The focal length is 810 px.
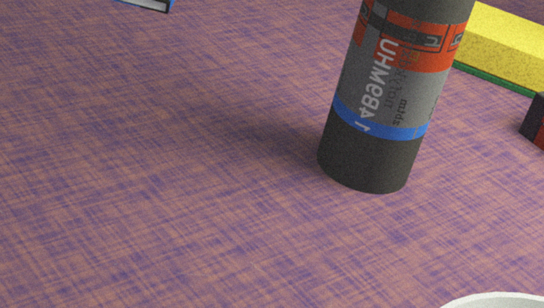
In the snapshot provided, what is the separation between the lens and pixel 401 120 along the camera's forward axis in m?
0.46

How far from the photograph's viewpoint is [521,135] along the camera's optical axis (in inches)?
23.60

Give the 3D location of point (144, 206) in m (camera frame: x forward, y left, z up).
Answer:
(0.433, 0.068, -0.028)

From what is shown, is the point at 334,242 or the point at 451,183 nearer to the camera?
the point at 334,242

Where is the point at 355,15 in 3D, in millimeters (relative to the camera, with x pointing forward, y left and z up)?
(722, -74, 124)

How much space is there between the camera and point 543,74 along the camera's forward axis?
64.5cm

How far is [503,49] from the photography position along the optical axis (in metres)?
0.65

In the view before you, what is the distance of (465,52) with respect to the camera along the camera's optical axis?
0.66m

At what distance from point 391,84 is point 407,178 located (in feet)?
0.26

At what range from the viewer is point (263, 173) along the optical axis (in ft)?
1.59

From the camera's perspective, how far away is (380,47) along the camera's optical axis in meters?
0.44

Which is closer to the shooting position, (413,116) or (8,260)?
(8,260)

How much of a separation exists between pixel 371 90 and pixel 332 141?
0.154ft

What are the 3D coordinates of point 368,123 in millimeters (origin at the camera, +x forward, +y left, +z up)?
(466, -56, 18)

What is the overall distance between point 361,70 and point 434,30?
4.8cm

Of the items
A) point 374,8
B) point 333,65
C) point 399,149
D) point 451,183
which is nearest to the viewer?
point 374,8

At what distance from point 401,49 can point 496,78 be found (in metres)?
0.25

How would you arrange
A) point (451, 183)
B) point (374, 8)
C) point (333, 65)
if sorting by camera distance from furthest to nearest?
point (333, 65) > point (451, 183) > point (374, 8)

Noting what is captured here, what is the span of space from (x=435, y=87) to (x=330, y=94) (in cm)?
13.8

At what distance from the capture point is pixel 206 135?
50.5 cm

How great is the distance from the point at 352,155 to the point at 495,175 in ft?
0.40

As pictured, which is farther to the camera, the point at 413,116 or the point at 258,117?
the point at 258,117

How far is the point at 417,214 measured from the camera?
484 millimetres
